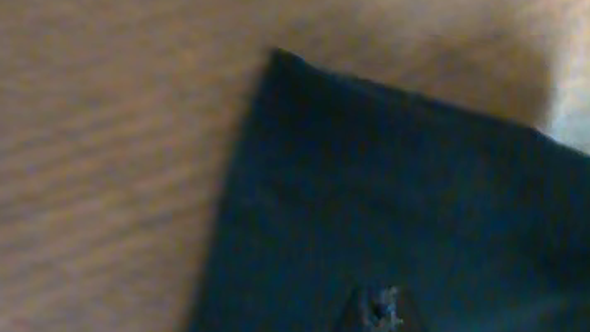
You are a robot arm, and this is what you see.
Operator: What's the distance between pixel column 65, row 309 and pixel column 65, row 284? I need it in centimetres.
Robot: 0.6 cm.
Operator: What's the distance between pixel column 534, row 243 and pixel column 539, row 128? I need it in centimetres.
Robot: 4.4 cm.
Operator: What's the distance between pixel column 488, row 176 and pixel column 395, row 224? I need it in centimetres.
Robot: 3.8 cm.
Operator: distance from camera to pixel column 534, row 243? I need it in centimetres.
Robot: 18.9 cm.
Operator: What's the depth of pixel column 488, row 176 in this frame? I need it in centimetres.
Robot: 18.0 cm.
